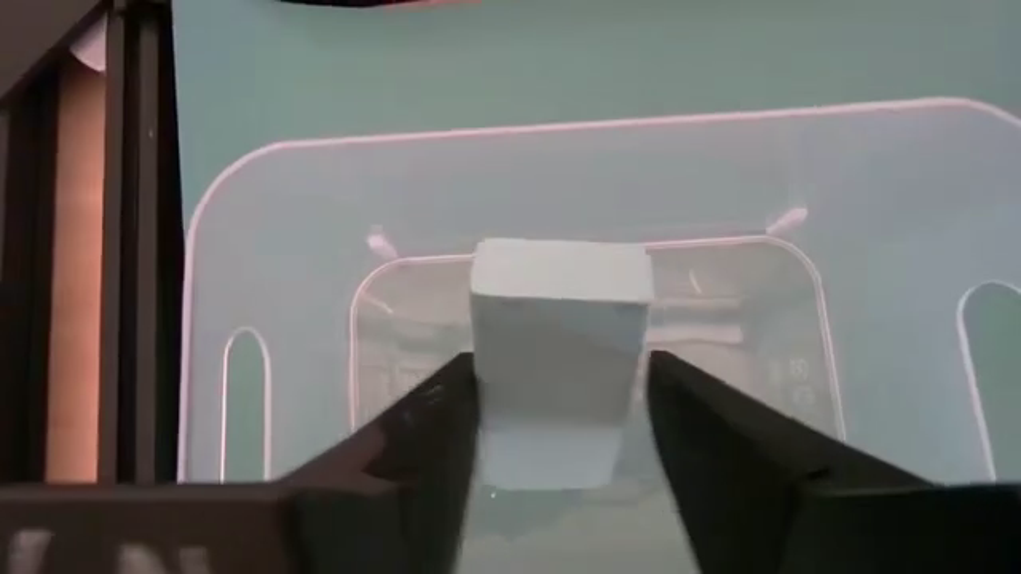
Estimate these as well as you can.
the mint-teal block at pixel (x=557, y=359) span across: 3.1 cm.
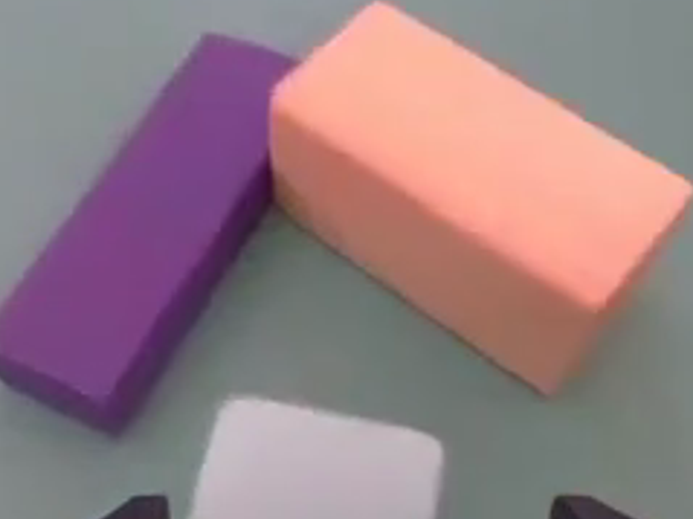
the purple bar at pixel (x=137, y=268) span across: 2.6 cm.
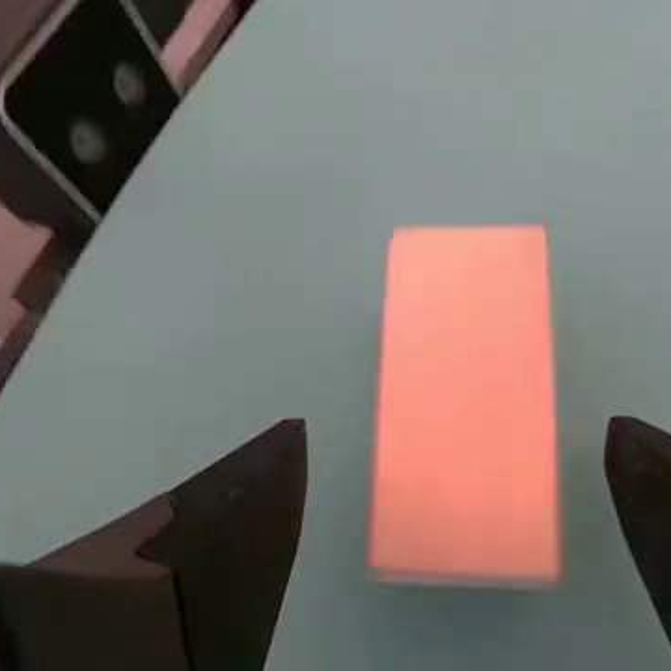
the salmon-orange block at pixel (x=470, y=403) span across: 3.0 cm.
